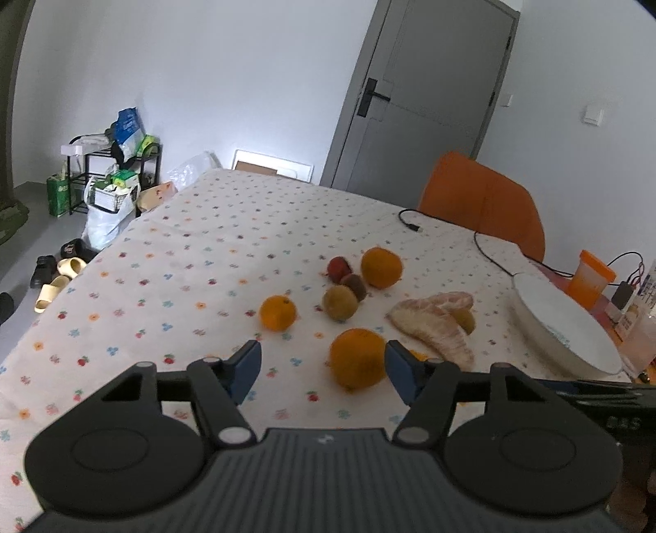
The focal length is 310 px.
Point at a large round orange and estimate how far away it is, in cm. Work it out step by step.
Pixel: (276, 311)
Edge pixels: (259, 313), (296, 313)
Size in pixels = 296 − 259 = 37 px
True size ≈ 2.5 cm
Depth = focal length × true size ÷ size in pixels = 310 × 2.5 ÷ 37 = 20.9 cm
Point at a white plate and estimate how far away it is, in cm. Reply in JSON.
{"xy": [570, 337], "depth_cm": 32.6}
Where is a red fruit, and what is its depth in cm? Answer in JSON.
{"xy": [338, 267], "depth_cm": 27.9}
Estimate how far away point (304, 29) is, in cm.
124.7
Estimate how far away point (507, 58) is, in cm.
128.5
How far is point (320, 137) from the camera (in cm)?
159.3
